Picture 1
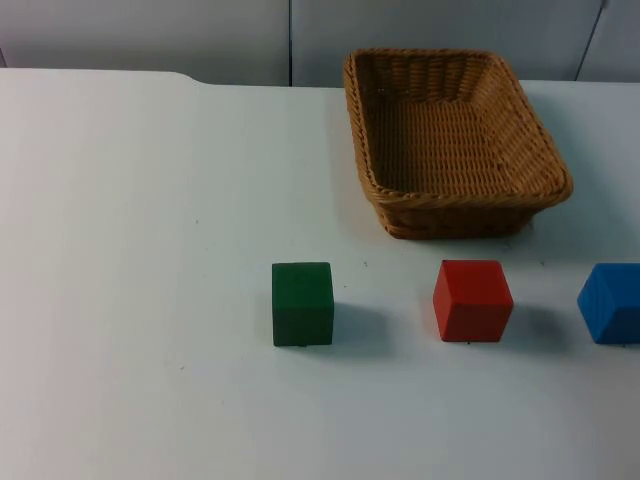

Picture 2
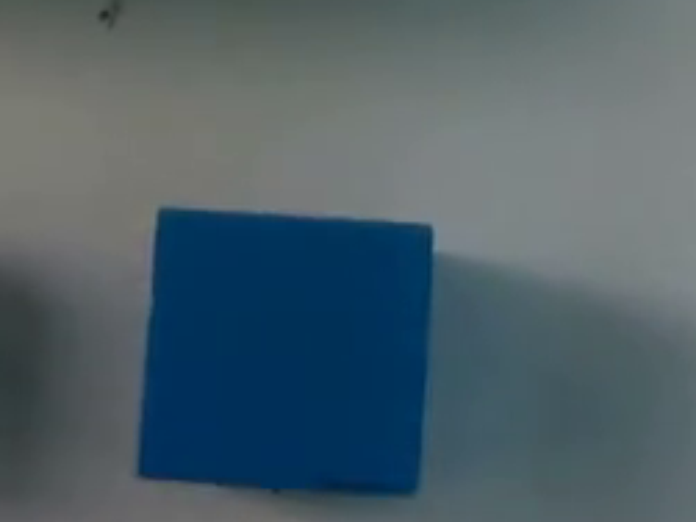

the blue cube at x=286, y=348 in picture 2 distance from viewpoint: 0.303m
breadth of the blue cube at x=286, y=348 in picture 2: 0.050m
